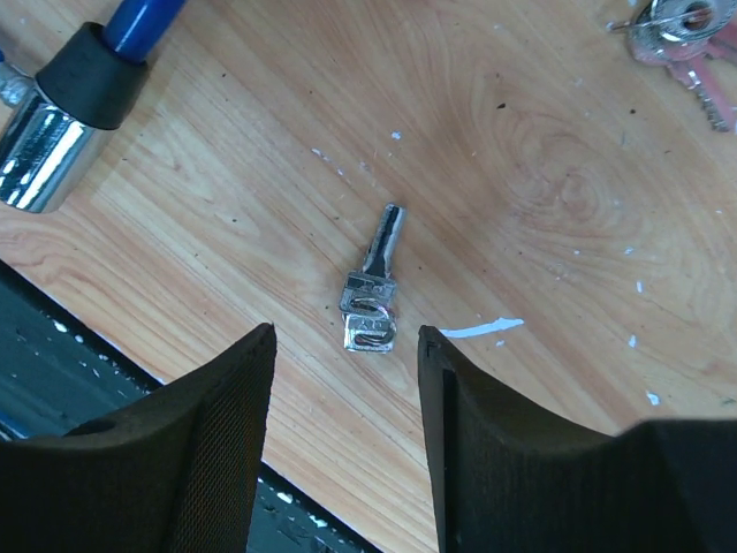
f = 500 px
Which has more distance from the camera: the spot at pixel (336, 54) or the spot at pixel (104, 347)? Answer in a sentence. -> In terms of distance to the camera, between the spot at pixel (104, 347) and the spot at pixel (336, 54) the larger belongs to the spot at pixel (104, 347).
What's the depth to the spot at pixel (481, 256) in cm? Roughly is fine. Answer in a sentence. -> The camera sees the spot at pixel (481, 256) at a depth of 17 centimetres.
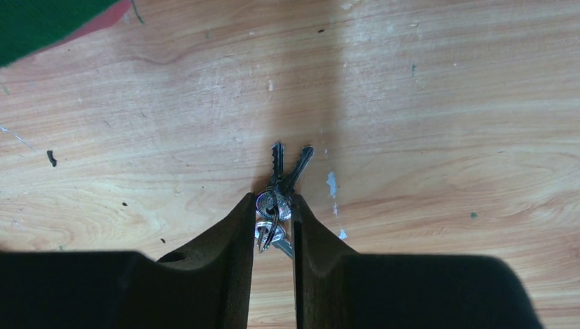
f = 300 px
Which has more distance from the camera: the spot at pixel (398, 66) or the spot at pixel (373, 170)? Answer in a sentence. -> In terms of distance to the camera, between the spot at pixel (373, 170) and the spot at pixel (398, 66) the larger belongs to the spot at pixel (373, 170).
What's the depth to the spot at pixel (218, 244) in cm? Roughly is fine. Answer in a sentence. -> The camera sees the spot at pixel (218, 244) at a depth of 8 centimetres.
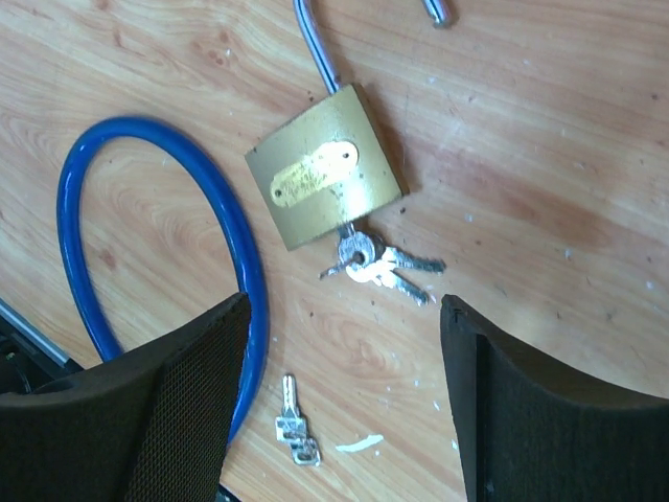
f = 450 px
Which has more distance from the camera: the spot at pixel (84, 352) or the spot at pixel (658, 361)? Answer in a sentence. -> In terms of distance to the camera, between the spot at pixel (658, 361) and the spot at pixel (84, 352) the larger belongs to the spot at pixel (84, 352).
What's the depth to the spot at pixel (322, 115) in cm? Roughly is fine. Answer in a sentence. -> The camera sees the spot at pixel (322, 115) at a depth of 18 centimetres.
